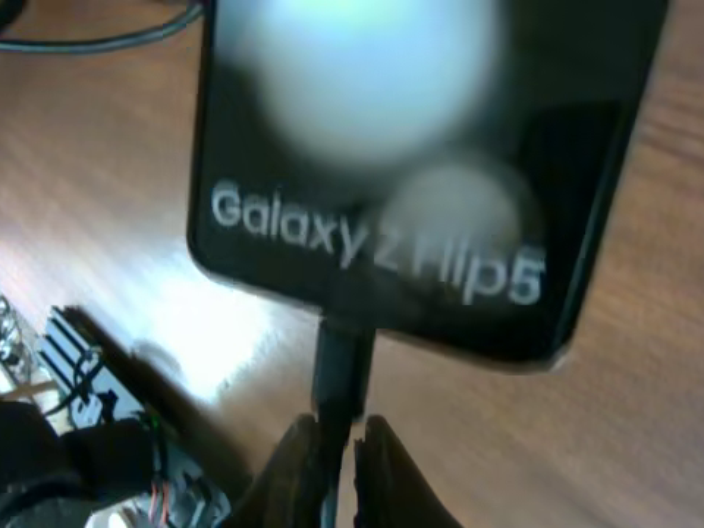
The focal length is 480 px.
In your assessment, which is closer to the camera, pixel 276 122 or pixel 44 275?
pixel 276 122

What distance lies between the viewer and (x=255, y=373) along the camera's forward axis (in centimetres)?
37.4

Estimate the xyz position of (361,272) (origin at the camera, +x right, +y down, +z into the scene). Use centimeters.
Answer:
(0.2, 0.1, 7.7)

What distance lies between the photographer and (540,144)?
0.064 m

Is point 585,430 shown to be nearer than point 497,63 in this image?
No

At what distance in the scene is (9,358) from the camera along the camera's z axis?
2.117 meters

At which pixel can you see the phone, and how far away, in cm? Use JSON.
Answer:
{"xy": [393, 162], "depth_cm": 7.2}

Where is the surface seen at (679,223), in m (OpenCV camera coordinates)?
(0.168, -0.021, 0.244)

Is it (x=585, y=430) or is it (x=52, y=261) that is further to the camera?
(x=52, y=261)

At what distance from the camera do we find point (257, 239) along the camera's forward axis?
83 millimetres

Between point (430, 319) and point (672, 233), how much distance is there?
0.232 m

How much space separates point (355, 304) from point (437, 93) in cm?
3.5

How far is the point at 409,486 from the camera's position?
6.5 centimetres

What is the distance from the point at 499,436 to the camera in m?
0.280

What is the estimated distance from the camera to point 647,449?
0.244 m

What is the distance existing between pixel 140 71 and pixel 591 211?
1.683 feet

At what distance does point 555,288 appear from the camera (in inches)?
2.59

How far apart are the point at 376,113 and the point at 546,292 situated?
36mm
